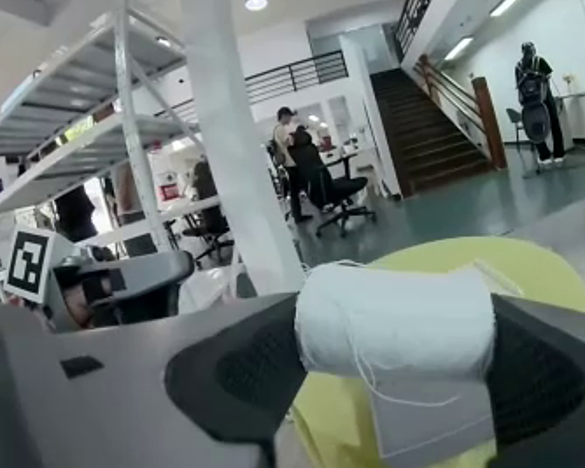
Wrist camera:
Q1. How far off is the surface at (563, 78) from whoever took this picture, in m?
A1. approx. 1.727 meters

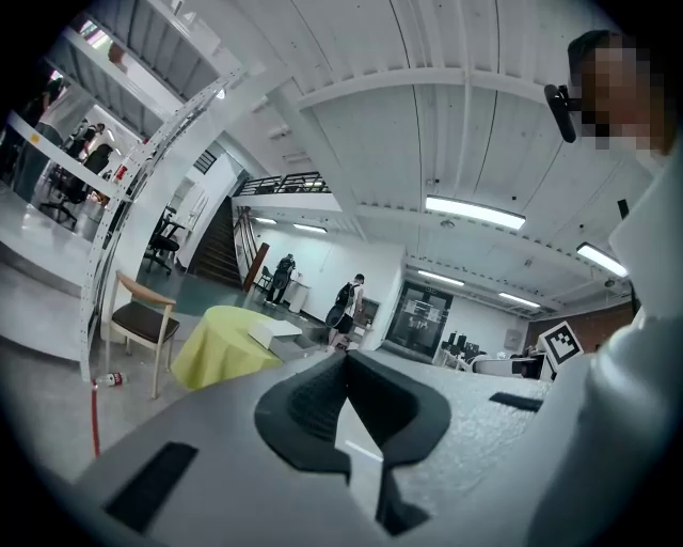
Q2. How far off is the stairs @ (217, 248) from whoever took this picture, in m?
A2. approx. 3.528 meters

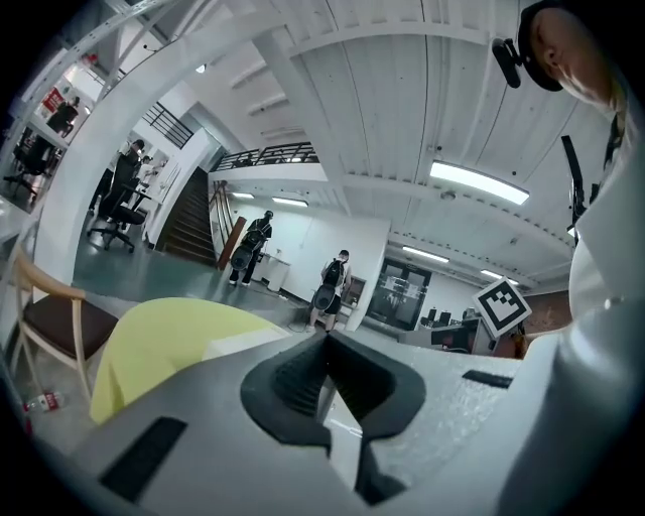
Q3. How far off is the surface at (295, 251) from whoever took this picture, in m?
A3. approx. 3.924 meters

